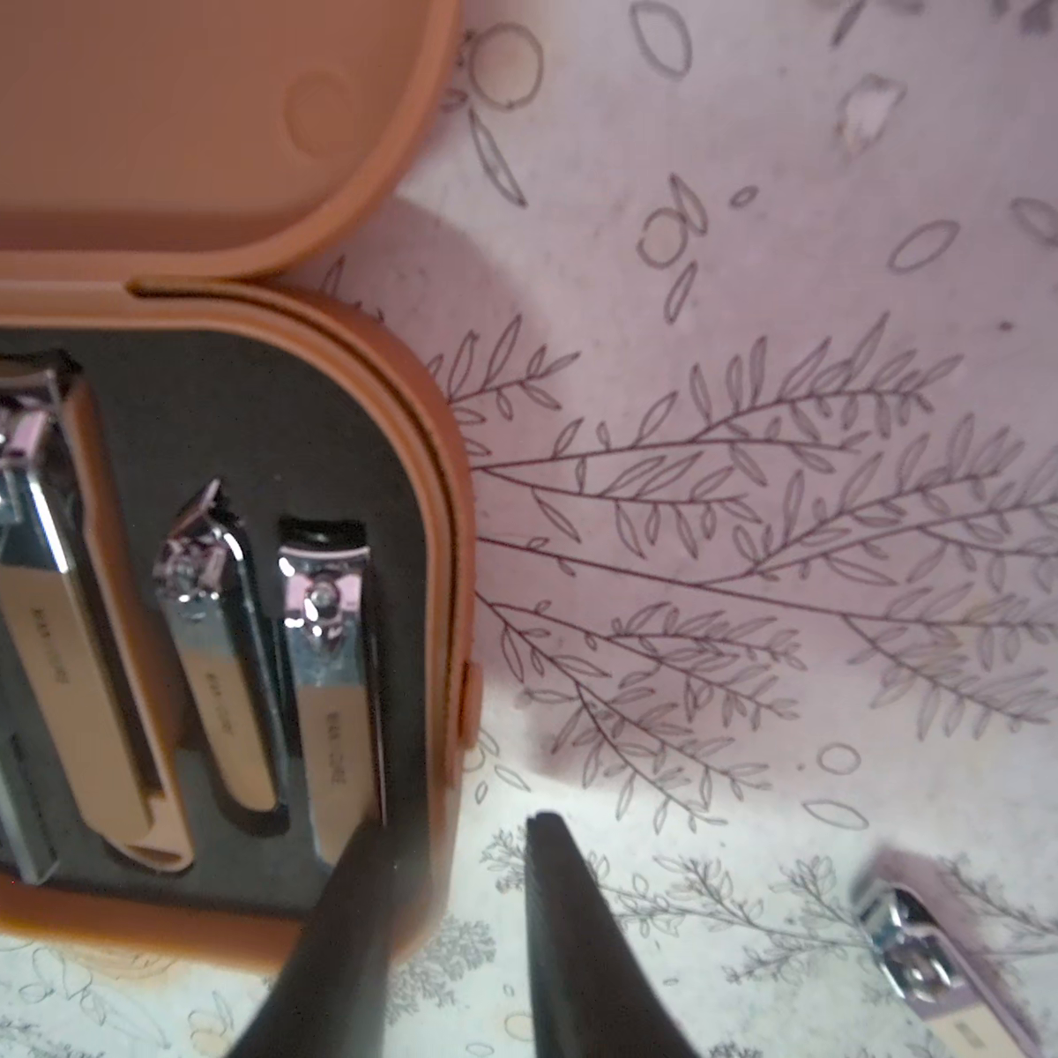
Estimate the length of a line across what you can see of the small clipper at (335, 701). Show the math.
True span: about 1.2 cm
Edge pixels: (295, 704), (372, 700)
Apparent span = sqrt((372 - 295)^2 + (704 - 700)^2) = 77 px
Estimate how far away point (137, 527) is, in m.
0.086
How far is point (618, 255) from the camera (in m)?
0.075
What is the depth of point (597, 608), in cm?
9.4
